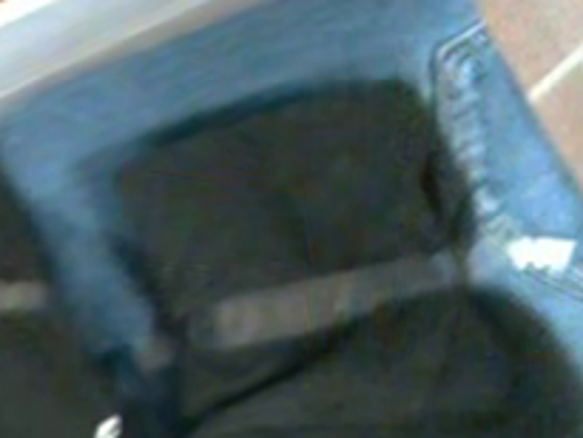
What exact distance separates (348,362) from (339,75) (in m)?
0.122

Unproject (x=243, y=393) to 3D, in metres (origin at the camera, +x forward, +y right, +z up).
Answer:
(0.296, -0.016, -0.056)

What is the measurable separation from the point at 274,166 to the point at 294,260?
0.035 meters

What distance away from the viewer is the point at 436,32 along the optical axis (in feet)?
1.248

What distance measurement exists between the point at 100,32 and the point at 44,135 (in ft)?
0.148

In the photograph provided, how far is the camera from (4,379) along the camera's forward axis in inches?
11.21

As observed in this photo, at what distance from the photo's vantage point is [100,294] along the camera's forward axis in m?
0.339

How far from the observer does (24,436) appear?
0.278 m

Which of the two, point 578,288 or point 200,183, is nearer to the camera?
point 200,183

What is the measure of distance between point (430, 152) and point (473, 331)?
0.069 meters

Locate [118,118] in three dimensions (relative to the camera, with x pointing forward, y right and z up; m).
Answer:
(0.355, -0.067, 0.039)

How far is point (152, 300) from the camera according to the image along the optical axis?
13.22 inches

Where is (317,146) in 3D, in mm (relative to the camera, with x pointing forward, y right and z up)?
(332, 7, 25)

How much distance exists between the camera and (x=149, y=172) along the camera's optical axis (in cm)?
32.8

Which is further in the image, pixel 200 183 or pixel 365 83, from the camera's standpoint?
pixel 365 83

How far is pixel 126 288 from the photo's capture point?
13.33 inches

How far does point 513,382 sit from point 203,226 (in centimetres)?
11.1

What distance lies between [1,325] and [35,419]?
0.035 metres

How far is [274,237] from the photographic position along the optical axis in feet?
1.036

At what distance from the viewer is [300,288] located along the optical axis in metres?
0.309

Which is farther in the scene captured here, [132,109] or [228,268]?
[132,109]
